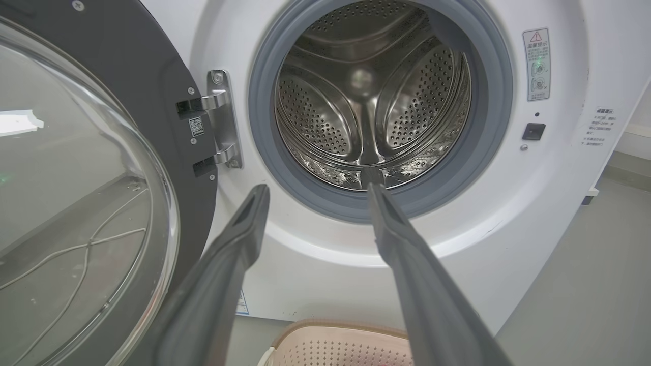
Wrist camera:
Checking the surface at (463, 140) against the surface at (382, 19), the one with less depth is the surface at (463, 140).
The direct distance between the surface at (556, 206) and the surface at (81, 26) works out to 22.2 inches.
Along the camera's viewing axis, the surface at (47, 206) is 7.7 inches out.
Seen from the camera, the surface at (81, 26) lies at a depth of 7.3 inches.
